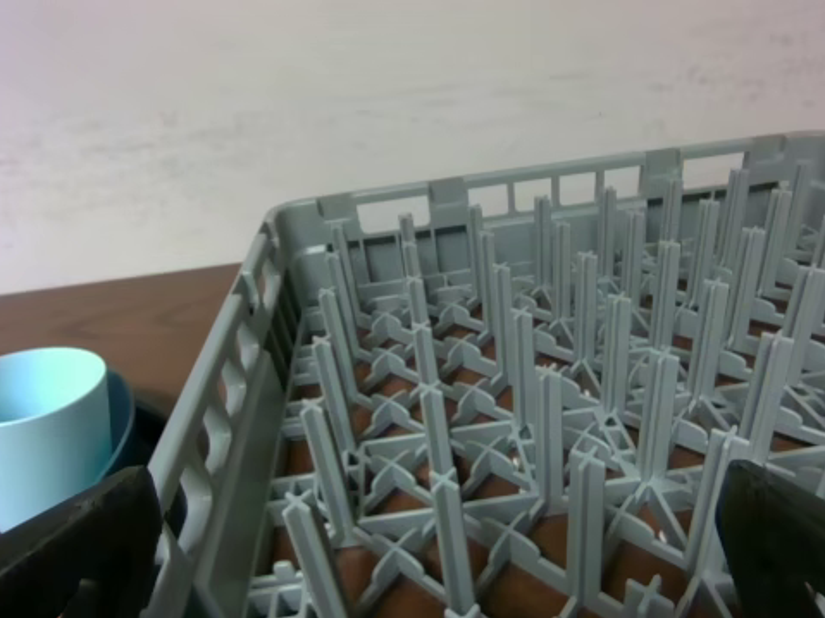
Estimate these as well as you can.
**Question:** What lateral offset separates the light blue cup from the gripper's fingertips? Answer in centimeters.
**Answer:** 23.2 centimetres left

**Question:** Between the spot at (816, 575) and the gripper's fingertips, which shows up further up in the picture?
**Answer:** The gripper's fingertips

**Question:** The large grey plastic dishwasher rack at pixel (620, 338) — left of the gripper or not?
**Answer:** No

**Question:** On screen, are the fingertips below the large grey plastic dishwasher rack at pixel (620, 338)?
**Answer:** Yes

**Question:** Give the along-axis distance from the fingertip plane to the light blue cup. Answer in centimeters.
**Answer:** 17.7 centimetres

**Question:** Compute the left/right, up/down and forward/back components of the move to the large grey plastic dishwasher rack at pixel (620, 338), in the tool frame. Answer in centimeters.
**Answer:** 10.6 centimetres right, 7.9 centimetres down, 21.5 centimetres forward

